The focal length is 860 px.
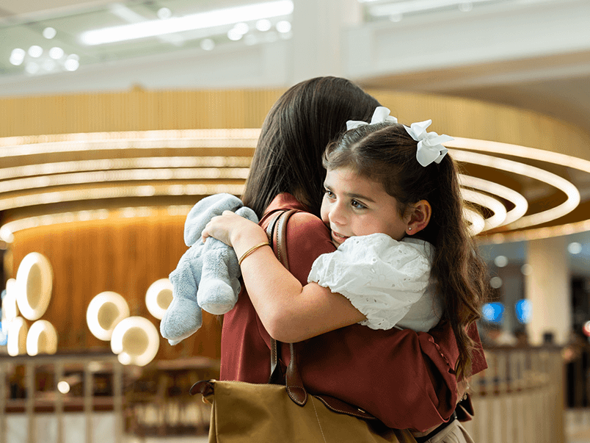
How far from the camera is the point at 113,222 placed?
13.4 metres

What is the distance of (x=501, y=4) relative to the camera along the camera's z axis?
27.9ft

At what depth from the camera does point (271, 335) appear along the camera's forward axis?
117 cm

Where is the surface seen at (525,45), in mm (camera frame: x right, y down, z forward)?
(2268, -1727, 8334)

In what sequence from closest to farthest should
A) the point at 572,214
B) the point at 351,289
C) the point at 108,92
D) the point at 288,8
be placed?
1. the point at 351,289
2. the point at 108,92
3. the point at 288,8
4. the point at 572,214

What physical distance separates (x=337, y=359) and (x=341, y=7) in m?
8.35

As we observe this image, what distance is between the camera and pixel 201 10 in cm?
1034

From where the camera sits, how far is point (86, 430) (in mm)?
6463

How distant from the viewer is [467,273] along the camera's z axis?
49.9 inches

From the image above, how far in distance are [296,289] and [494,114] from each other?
7.17 metres

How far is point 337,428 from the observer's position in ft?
3.66

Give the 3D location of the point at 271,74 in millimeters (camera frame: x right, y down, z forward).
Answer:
(-249, -1594, 9489)

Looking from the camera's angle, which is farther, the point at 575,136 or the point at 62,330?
the point at 62,330

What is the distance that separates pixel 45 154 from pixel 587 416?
9.78 meters

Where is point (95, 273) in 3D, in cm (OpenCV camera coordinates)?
(-302, 80, 1335)

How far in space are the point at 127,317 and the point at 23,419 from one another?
6.26 metres

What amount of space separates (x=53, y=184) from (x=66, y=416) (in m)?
4.96

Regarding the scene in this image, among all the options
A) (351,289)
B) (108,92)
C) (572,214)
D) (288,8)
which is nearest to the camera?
(351,289)

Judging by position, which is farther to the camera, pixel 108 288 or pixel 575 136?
pixel 108 288

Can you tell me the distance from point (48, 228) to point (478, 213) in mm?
13026

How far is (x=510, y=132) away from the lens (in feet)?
26.2

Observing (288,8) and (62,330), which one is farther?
(62,330)

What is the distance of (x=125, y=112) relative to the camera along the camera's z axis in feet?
26.6
